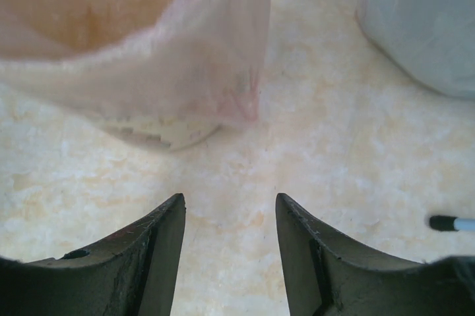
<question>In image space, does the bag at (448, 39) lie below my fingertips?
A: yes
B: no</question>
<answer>B: no</answer>
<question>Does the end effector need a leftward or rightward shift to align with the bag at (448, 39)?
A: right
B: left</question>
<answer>A: right</answer>
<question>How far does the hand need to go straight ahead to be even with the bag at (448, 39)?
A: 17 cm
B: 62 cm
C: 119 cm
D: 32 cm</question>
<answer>A: 17 cm</answer>
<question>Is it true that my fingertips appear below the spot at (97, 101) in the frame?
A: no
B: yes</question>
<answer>B: yes</answer>
